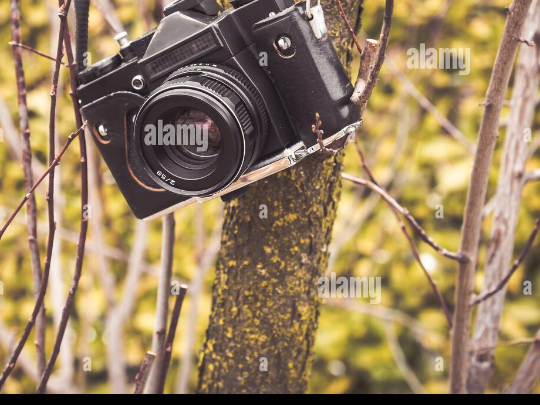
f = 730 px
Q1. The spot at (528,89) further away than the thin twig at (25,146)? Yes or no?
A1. yes

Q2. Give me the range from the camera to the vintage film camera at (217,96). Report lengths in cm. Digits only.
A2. 36.3

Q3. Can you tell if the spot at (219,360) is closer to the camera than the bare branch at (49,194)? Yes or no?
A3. no

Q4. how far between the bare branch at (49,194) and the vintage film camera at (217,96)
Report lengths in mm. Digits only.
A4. 96

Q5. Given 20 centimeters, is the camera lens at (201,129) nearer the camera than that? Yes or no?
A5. no

